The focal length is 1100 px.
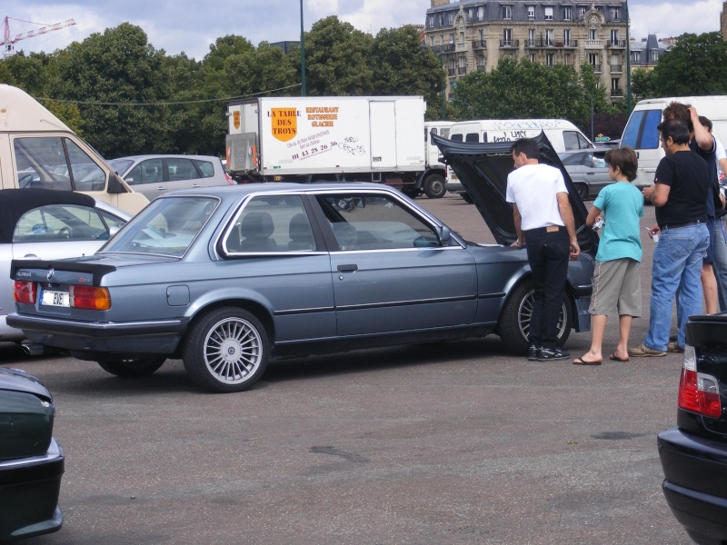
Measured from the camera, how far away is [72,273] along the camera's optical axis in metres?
7.64

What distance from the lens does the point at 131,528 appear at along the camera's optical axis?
192 inches

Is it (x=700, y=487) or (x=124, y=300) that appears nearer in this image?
(x=700, y=487)

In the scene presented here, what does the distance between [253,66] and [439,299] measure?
65.1 meters

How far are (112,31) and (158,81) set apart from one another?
407cm

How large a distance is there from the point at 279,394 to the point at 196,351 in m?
0.69

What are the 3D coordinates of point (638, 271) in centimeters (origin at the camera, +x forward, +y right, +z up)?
(885, 221, 1)

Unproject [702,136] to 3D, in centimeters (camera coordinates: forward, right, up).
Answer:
(907, 279, 112)

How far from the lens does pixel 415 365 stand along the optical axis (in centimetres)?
904

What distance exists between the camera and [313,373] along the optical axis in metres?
8.80

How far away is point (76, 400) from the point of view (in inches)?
307

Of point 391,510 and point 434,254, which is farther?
point 434,254

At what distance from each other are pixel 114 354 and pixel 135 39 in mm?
62218

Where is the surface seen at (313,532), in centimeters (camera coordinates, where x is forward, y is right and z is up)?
(477, -22, -113)

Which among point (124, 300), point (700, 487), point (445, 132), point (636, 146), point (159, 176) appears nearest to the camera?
point (700, 487)

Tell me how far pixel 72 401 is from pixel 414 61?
69.9 meters

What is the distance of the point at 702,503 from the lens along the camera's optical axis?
12.3 ft

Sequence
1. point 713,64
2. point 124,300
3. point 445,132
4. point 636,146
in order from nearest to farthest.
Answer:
1. point 124,300
2. point 636,146
3. point 445,132
4. point 713,64

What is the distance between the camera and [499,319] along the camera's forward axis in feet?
29.6

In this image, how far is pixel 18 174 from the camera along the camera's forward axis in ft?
42.3

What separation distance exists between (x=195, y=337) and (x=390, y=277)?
5.35 feet

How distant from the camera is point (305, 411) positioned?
7297mm
